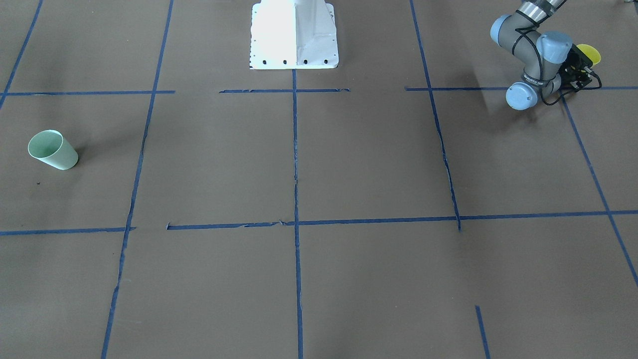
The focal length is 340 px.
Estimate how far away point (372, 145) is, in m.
0.932
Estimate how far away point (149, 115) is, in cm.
94.3
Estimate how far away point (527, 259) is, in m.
0.820
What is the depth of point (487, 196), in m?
0.886
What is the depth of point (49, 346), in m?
0.705
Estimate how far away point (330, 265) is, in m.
0.798
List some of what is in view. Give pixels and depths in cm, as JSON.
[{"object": "white mounting column", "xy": [285, 34], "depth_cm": 99.7}]
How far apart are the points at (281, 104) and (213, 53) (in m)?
0.283
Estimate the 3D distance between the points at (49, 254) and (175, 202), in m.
0.289
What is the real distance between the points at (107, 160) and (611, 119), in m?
1.412
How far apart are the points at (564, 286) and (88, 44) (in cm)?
143.7
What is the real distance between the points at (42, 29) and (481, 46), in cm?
136.6
